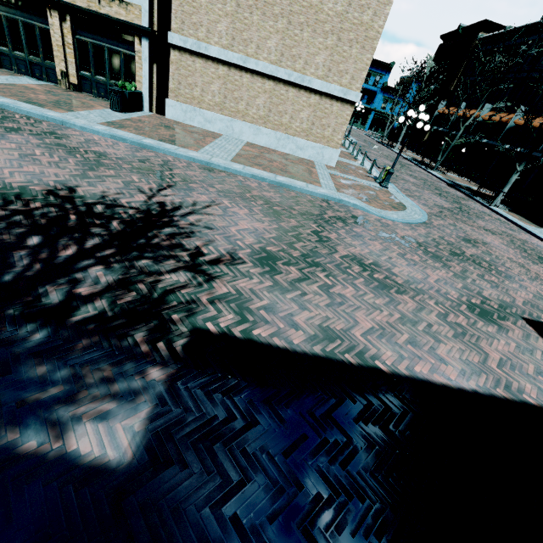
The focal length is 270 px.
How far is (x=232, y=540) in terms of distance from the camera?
212 cm

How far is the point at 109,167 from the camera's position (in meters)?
7.37

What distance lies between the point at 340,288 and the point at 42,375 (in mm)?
4610

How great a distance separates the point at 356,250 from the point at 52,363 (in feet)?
20.9

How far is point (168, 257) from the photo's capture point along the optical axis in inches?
190

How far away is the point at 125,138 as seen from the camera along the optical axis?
9.39 meters

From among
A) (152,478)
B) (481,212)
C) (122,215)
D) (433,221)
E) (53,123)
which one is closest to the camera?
(152,478)

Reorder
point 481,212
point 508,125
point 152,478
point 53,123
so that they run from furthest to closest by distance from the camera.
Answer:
point 508,125 → point 481,212 → point 53,123 → point 152,478

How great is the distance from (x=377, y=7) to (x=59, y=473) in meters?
17.0

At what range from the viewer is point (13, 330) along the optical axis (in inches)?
119

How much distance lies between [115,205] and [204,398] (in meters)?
4.77

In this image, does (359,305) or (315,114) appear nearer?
(359,305)

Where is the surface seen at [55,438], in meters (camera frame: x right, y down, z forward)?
(-1.87, 1.44, 2.35)

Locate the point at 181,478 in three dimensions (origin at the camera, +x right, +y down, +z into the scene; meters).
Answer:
(-0.78, 1.79, 2.35)

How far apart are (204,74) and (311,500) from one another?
53.2 ft

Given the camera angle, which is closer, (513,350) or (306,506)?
(306,506)

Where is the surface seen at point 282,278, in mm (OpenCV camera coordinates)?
(202, 138, 5184)

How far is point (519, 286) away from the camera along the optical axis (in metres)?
7.99

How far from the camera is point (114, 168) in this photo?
7.41 metres

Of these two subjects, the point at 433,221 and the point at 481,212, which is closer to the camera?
the point at 433,221

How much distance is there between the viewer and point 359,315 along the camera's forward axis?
4.87 meters

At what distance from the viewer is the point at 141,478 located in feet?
7.47

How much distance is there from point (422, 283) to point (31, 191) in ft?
28.6
